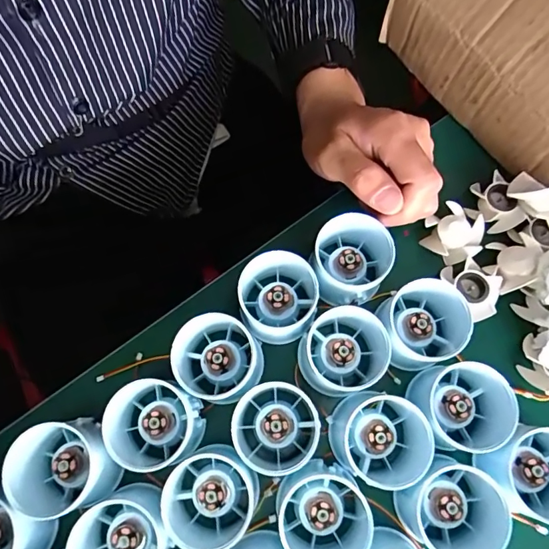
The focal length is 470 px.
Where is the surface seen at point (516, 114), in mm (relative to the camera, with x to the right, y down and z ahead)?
(172, -114, 333)

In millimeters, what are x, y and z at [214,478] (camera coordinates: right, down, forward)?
(-38, 128, 294)

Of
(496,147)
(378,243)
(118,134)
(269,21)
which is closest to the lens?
(378,243)

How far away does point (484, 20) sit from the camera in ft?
1.067

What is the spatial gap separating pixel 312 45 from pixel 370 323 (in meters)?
0.227

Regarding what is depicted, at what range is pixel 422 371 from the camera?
1.077 feet

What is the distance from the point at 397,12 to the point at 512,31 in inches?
3.70

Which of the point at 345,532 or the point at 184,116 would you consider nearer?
the point at 345,532

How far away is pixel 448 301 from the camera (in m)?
0.307

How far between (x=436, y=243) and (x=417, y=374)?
0.315 ft

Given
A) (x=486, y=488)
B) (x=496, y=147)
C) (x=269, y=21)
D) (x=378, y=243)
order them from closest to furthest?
(x=486, y=488) → (x=378, y=243) → (x=496, y=147) → (x=269, y=21)

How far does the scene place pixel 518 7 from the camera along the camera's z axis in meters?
0.313

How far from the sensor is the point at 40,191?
48.0cm

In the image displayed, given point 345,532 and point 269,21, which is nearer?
point 345,532

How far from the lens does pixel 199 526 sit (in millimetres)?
296

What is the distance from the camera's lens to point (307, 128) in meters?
0.351

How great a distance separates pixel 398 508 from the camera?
0.302 meters

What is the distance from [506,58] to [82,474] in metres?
0.391

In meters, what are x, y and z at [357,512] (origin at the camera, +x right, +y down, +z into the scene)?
(0.052, 0.150, 0.297)

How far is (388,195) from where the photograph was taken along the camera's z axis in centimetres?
29.2

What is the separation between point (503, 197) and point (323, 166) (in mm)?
145

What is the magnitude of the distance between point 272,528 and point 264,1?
0.415 metres

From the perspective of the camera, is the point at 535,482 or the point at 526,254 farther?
the point at 526,254
